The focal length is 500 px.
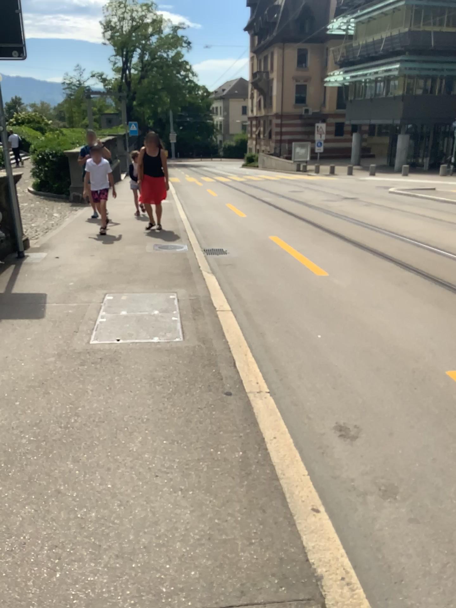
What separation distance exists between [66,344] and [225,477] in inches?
79.9

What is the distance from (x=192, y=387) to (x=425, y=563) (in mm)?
1664

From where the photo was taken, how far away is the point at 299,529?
2021 mm

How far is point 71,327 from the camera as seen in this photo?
425 centimetres

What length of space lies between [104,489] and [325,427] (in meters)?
1.31

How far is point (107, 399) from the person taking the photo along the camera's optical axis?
3.01 meters

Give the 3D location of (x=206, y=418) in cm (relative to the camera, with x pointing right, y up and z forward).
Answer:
(-12, -69, 284)

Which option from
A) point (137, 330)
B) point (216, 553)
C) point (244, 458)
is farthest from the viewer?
point (137, 330)

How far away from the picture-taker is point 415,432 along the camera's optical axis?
2.85 meters

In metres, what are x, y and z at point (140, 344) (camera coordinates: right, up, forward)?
(-0.68, -0.37, 3.88)

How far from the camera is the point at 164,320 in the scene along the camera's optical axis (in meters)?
4.43

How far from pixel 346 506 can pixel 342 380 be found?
1314 millimetres

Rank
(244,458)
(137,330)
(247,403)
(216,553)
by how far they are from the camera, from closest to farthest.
(216,553) < (244,458) < (247,403) < (137,330)

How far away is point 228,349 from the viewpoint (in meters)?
3.84

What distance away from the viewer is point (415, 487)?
7.82 ft

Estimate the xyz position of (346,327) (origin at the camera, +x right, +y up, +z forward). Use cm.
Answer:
(106, -27, 441)

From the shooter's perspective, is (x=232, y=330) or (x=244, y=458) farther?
(x=232, y=330)

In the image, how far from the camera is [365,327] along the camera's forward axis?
4.42 metres

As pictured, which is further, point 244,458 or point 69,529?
point 244,458

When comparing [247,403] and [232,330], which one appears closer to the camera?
[247,403]

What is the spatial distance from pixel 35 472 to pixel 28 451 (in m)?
0.19

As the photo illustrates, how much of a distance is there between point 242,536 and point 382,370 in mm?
2040

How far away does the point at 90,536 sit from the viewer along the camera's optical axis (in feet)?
6.38
